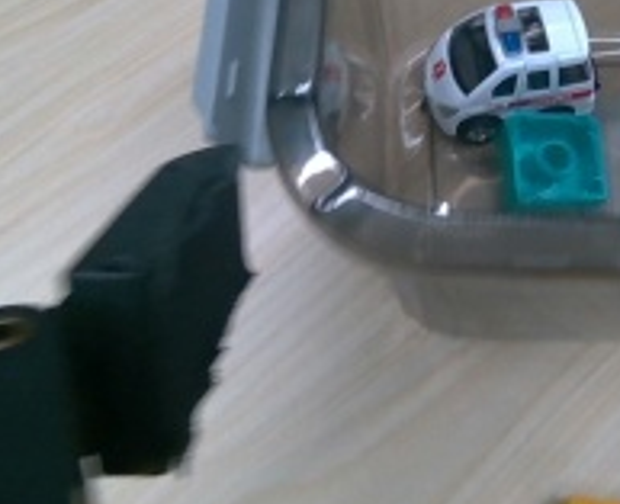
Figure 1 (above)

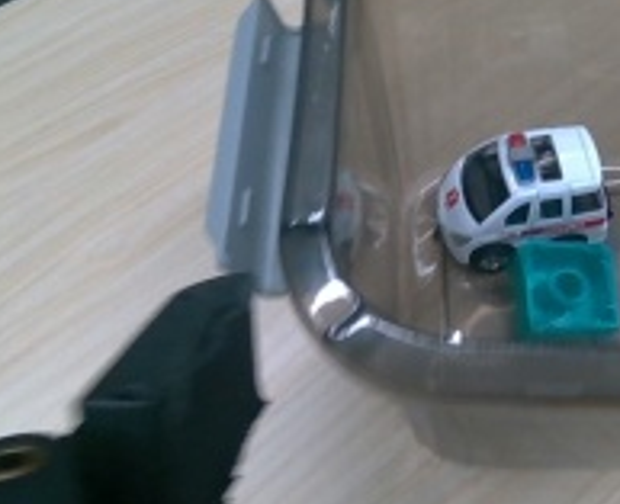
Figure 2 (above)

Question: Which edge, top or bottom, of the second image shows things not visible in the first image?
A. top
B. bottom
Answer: A

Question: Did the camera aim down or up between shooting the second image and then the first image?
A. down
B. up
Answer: A

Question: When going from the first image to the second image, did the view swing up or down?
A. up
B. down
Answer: A

